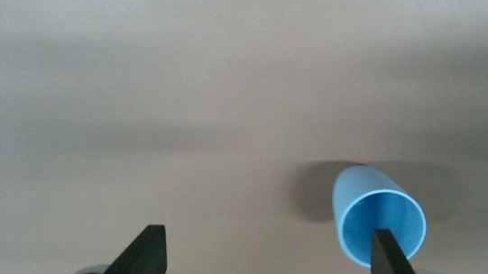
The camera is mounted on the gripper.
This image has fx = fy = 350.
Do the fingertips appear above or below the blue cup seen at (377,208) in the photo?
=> The fingertips appear below the blue cup seen at (377,208) in the photo.
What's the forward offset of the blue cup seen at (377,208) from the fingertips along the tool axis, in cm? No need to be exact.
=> That'd be 24 centimeters.
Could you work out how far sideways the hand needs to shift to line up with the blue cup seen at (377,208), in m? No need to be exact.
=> It comes to 0.11 meters right.
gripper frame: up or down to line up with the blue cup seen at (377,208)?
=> It's down in the gripper's frame.
